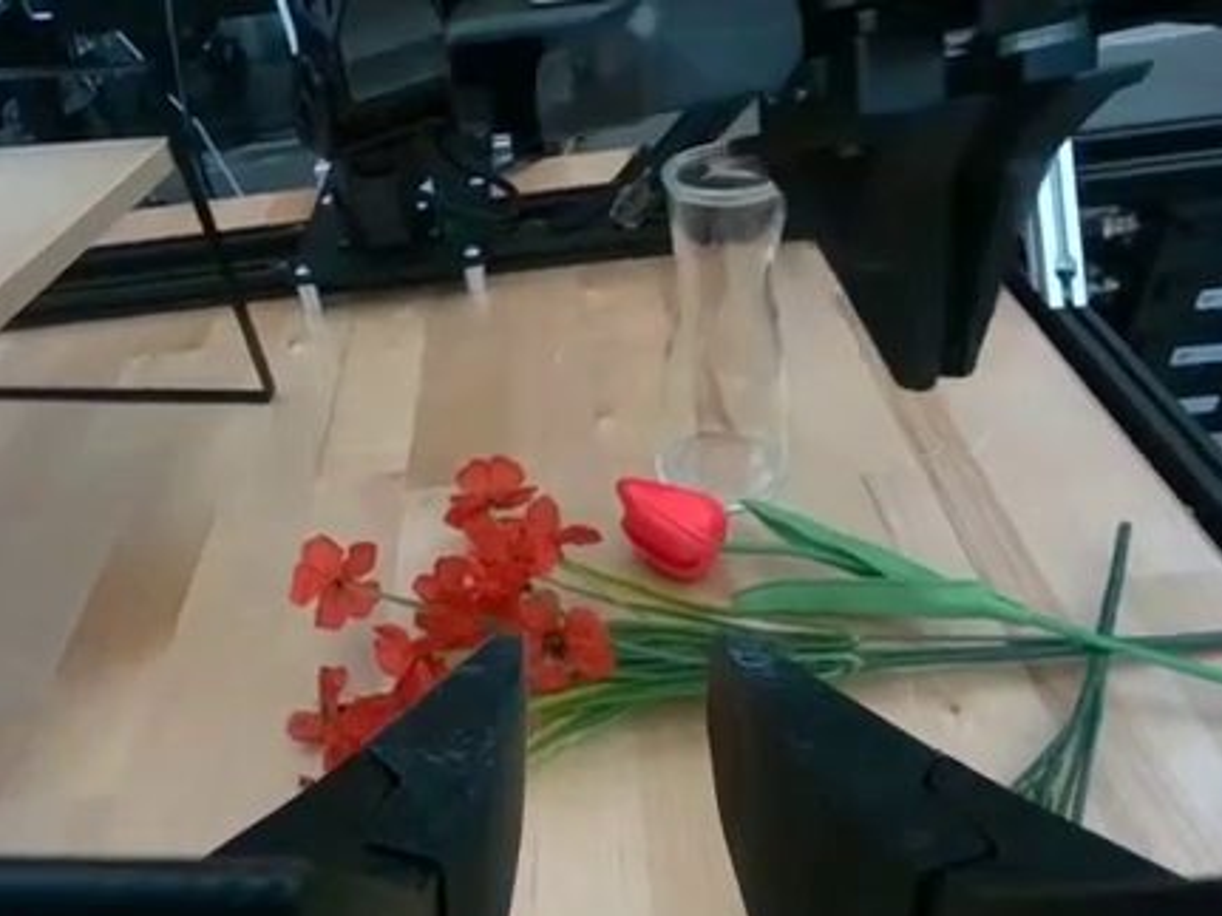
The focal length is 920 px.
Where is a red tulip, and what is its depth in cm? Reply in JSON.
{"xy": [670, 526], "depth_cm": 36.3}
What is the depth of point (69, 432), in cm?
52.0
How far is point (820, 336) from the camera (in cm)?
50.0
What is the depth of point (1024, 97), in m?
0.202
